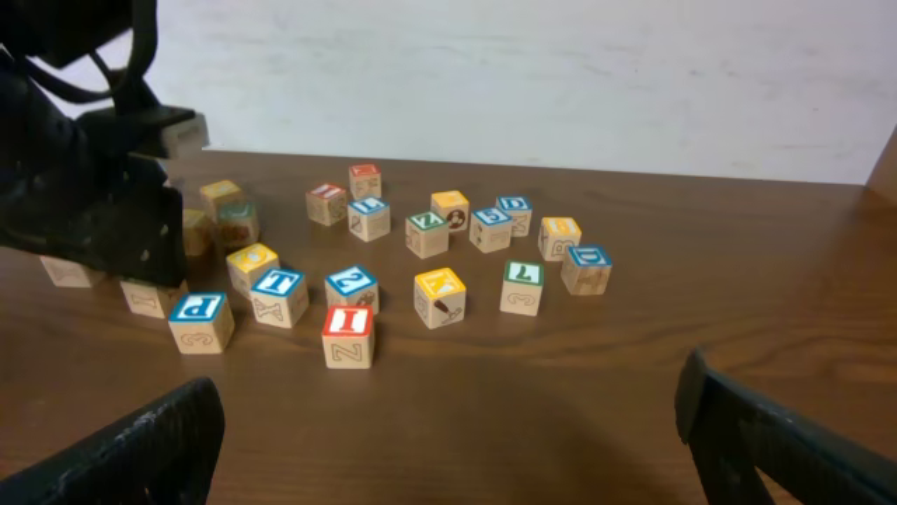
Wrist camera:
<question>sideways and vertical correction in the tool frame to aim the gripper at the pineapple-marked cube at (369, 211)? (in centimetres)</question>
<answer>The sideways and vertical offset from the gripper's axis to the pineapple-marked cube at (369, 211) is 7.2 centimetres to the left and 7.2 centimetres down.</answer>
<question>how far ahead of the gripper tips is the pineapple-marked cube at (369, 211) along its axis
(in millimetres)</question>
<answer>Projected onto the approach axis, the distance from the fingertips to the pineapple-marked cube at (369, 211) comes to 330 millimetres.</answer>
